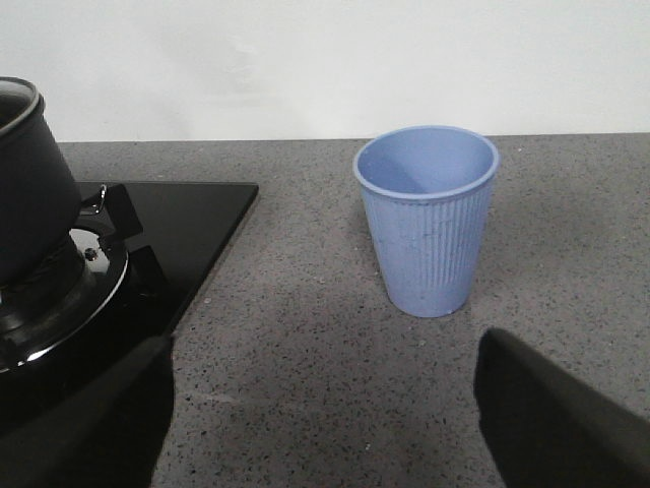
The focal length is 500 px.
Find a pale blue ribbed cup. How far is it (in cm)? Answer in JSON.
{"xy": [425, 177], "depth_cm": 33.5}
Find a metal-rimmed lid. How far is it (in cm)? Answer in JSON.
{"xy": [18, 94], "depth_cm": 35.3}
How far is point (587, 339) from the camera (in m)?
0.31
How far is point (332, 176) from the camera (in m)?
0.50
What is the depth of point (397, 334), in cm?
32.9
